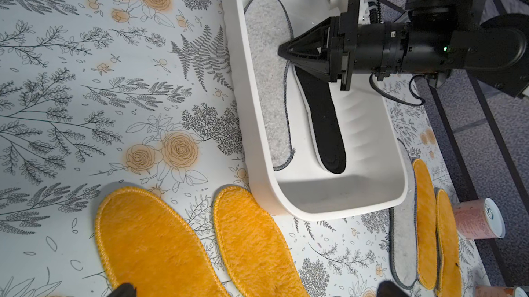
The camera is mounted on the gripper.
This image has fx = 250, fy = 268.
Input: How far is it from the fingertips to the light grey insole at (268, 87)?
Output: 11.2 inches.
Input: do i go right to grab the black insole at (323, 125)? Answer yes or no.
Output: Yes.
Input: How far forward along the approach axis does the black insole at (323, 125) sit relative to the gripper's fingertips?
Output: 11.7 inches.
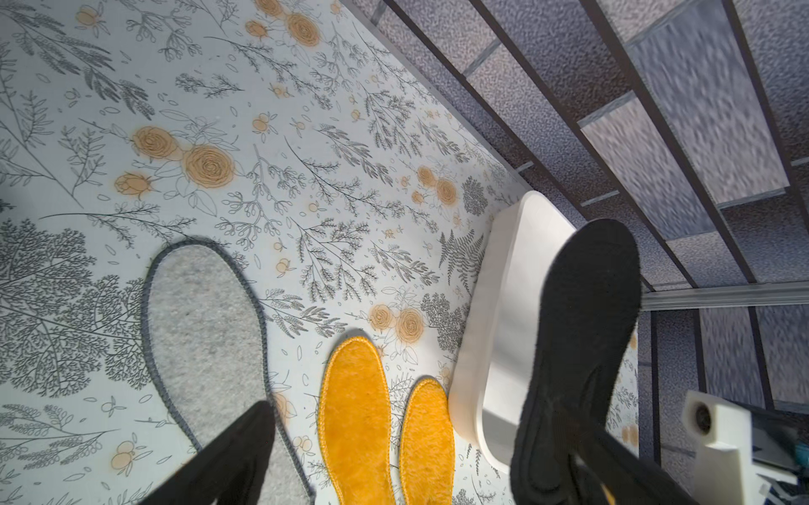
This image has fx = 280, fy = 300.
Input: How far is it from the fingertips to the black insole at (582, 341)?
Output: 7.7 inches.
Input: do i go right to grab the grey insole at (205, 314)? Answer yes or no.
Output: No.
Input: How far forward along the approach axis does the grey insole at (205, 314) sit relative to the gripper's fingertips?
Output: 4.9 inches.
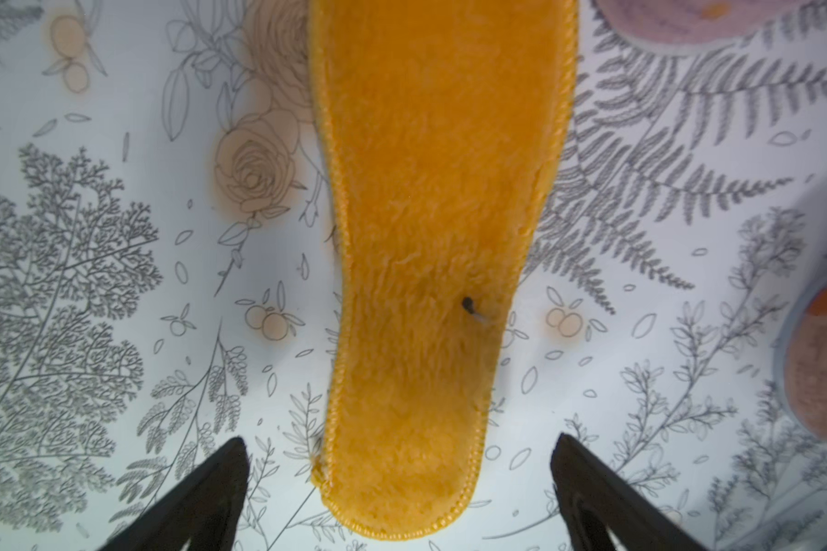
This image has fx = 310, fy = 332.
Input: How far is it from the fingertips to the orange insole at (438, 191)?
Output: 3.1 inches.
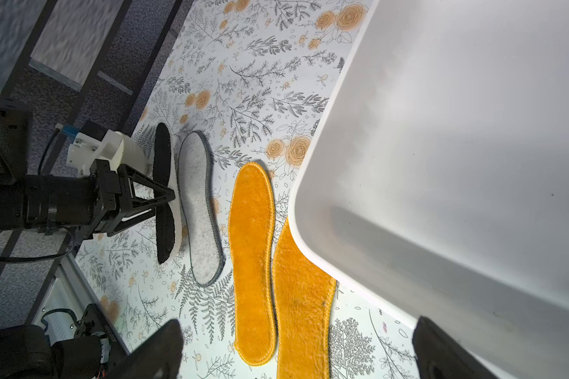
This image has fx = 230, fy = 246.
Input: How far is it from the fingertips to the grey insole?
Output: 12.5 inches.
